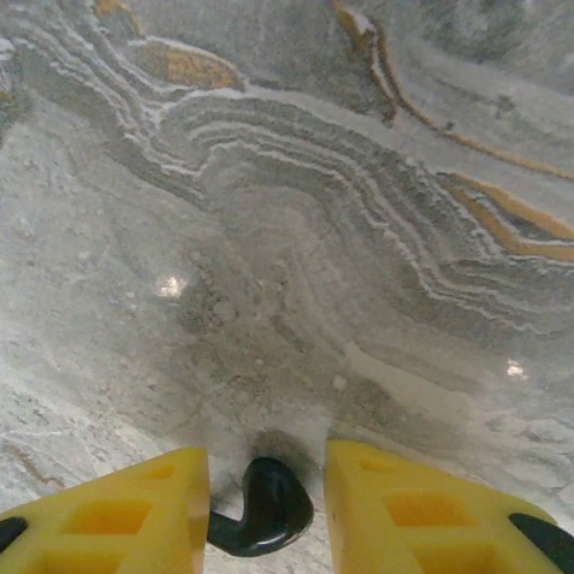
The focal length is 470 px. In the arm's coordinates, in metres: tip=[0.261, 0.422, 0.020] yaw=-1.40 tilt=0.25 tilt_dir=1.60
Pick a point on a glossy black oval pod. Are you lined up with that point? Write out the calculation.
Glossy black oval pod: at (277, 516)
Where the gripper would land: (267, 466)
Error right in the image ≈ 0.004 m
Error up in the image ≈ -0.008 m
Image right, in the arm's axes = (cos(yaw), sin(yaw)) = (cos(-1.40), sin(-1.40)) = (0.170, -0.985)
Image up, in the arm's axes = (-sin(yaw), cos(yaw)) = (0.985, 0.170)
Move = error right · image right + error up · image up = 0.004 · (0.170, -0.985) + (-0.008) · (0.985, 0.170) = (-0.007, -0.005) m
Target = tip + move = (0.261, 0.422) + (-0.007, -0.005) = (0.254, 0.417) m
Distance to move = √((-0.007)² + (-0.005)²) = 0.009 m
Lined up (within 0.02 m)? 0.009 < 0.02, so yes
